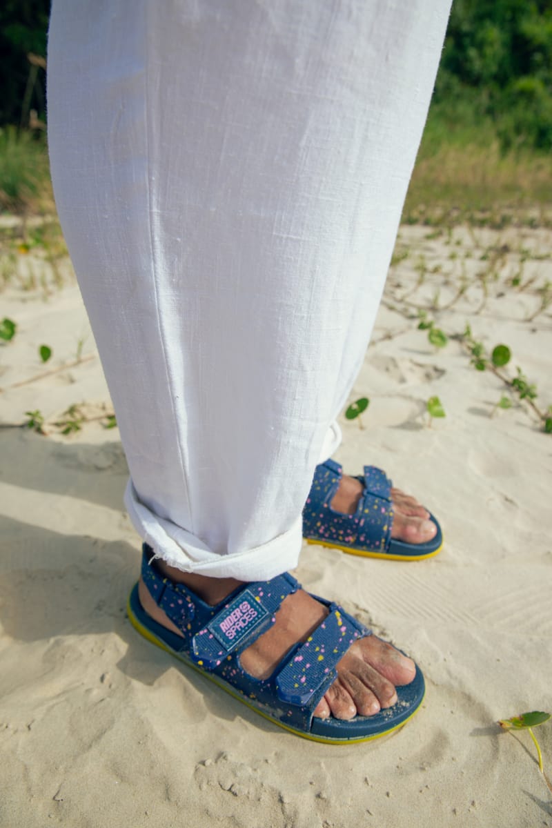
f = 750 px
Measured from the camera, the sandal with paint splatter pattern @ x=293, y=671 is 62 cm away.
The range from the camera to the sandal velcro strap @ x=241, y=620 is 63 cm.
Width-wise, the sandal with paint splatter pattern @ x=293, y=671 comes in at 11 cm.
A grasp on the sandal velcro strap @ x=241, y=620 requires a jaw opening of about 4 cm.
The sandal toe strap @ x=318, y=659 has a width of 4 cm.
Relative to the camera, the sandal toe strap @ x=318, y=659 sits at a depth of 64 cm.
